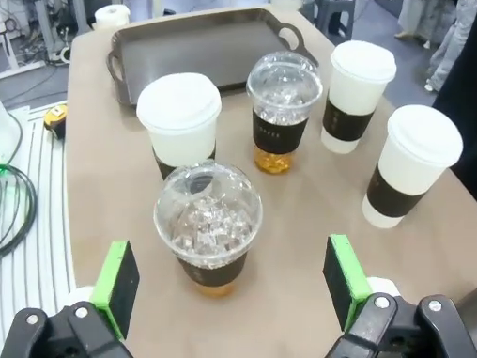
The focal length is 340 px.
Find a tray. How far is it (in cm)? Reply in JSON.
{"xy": [221, 45], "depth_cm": 72.4}
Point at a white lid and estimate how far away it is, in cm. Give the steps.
Pixel: (178, 101)
Endpoints: (138, 117), (216, 88)
Size in pixels = √((216 - 138)² + (117 - 88)²) = 83 px
True size ≈ 8.6 cm
Depth = focal length × true size / size in pixels = 340 × 8.6 / 83 = 35.2 cm
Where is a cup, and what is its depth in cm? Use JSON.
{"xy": [423, 146], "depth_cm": 32.5}
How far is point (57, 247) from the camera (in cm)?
51.1
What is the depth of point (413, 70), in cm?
243.3
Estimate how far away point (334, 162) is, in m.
0.520
